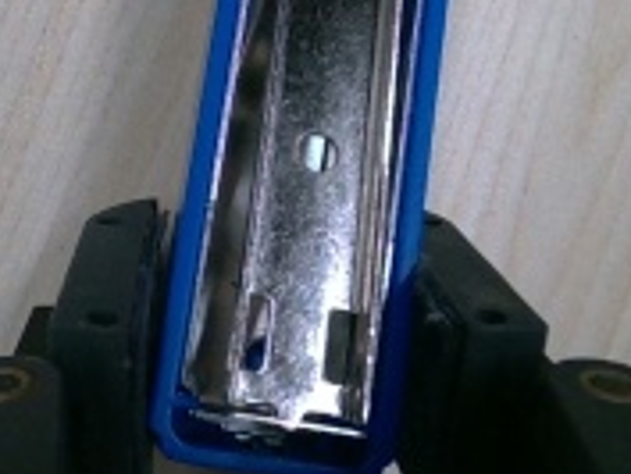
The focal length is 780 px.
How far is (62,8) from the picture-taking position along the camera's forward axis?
0.111 meters

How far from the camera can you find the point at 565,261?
0.127 metres

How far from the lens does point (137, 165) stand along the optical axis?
0.363ft

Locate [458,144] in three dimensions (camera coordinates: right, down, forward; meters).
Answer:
(0.022, -0.014, 0.125)

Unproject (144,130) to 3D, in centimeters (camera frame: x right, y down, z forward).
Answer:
(-2.5, -1.6, 11.2)

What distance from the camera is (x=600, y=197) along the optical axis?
0.428 ft

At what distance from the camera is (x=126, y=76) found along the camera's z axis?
0.112 metres

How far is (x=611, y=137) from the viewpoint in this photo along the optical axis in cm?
13.2

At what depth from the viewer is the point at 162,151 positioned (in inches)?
4.41

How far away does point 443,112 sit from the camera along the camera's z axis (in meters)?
0.125

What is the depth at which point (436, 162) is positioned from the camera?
124 millimetres
